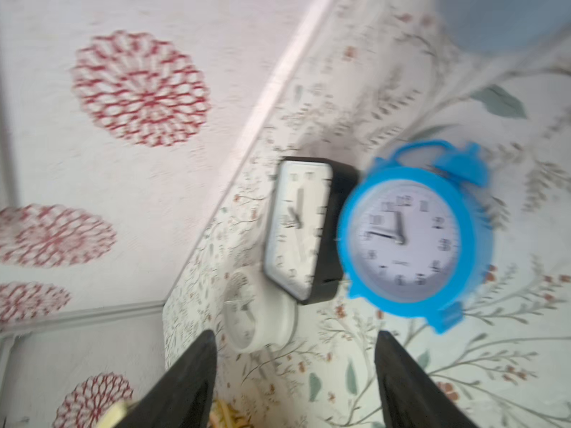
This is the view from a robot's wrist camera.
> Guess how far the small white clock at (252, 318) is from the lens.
About 0.317 meters
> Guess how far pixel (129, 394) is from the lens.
About 0.741 meters
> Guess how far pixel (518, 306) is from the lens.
About 0.149 meters
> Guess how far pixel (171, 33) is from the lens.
About 0.320 meters
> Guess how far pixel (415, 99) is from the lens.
About 0.210 meters
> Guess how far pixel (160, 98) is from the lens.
About 0.377 meters
